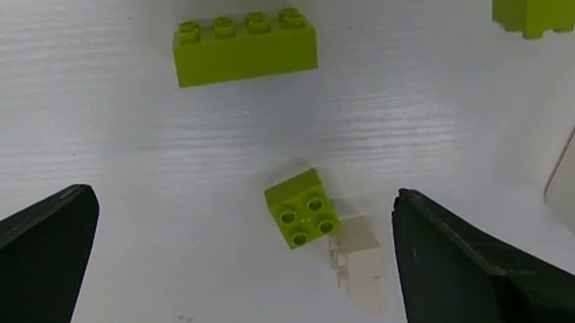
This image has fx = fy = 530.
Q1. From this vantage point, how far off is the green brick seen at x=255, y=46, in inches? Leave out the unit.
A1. 9.2

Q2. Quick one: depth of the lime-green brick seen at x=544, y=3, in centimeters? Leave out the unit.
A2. 24.3

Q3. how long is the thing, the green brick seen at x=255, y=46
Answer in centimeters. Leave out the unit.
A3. 6.3

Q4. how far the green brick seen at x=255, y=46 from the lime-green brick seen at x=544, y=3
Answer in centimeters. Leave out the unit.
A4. 13.6

